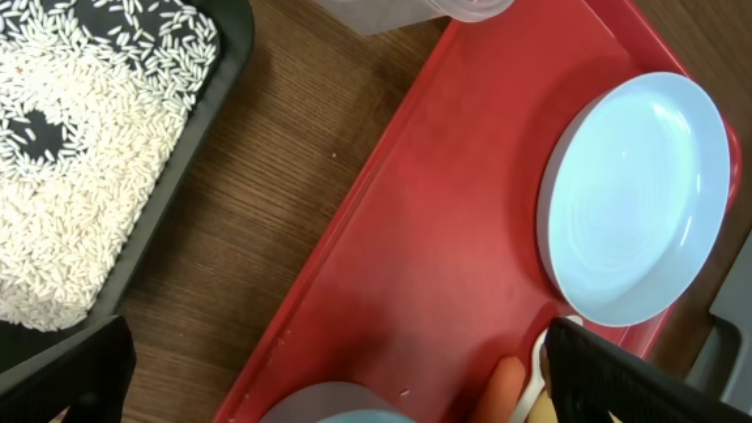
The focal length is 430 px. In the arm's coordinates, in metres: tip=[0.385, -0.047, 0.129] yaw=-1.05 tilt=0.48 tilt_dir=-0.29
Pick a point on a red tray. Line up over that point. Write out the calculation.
Red tray: at (423, 298)
Going straight down, the gripper lands at: (246, 219)
Gap right in the picture ≈ 0.110 m
Gap up in the picture ≈ -0.058 m
Picture right, in the arm's axes = (cos(yaw), sin(yaw)) = (cos(-1.05), sin(-1.05)) = (0.498, -0.867)
Picture up, in the arm's axes = (-sin(yaw), cos(yaw)) = (0.867, 0.498)
Move = gap right × picture right + gap up × picture up = 0.110 × (0.498, -0.867) + (-0.058) × (0.867, 0.498) = (0.004, -0.124) m
Target = tip + move = (0.385, -0.047) + (0.004, -0.124) = (0.389, -0.171) m
Length of the move = √(0.004² + (-0.124)²) = 0.124 m
Lined up before moving (within 0.02 m)? 0.124 ≥ 0.02, so no
